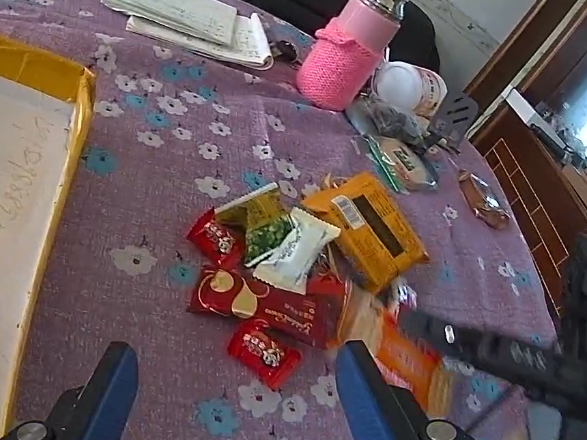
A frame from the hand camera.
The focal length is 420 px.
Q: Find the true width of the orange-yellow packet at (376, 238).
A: ~8.9 centimeters
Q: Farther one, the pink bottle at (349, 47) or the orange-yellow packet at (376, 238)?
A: the pink bottle
